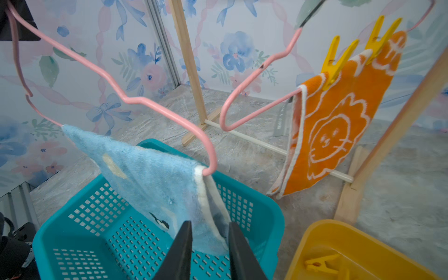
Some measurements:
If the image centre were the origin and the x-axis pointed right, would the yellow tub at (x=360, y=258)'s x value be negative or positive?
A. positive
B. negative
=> A
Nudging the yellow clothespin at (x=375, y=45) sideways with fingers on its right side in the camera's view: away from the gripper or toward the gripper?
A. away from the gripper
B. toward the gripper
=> B
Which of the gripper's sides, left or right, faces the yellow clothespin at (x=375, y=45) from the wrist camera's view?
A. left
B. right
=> B
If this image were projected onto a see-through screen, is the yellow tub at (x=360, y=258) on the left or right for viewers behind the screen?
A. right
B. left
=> B
